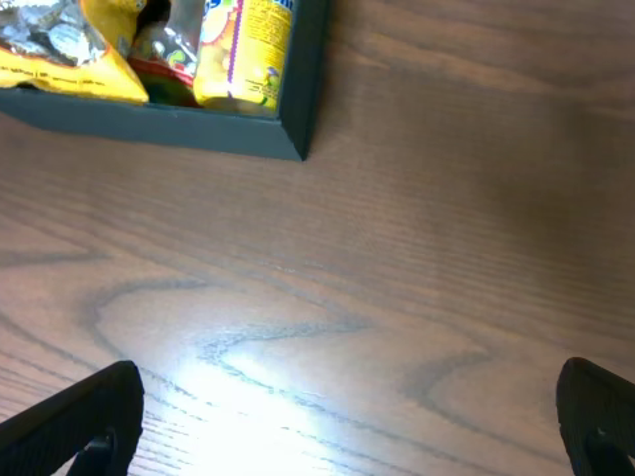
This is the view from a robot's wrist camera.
From the wrist cam's point of view, where is the box located at column 273, row 136 relative to the gripper's aim, horizontally and vertically? I need it in m.
left: 0.043 m, up: 0.019 m

From the wrist cam's point of view, where is the yellow snack packet located at column 46, row 44 relative to the gripper's aim, horizontally and vertically? I need it in m.
left: 0.169 m, up: 0.070 m

Along the approach vector, what's the offset from the TCP to the box located at column 273, row 136? I need it in m.
around 0.183 m

Question for the scene: gripper goes 0.1 m ahead in its facing direction — is the yellow snack packet located at column 46, row 44 still beyond it? (yes/no)
yes

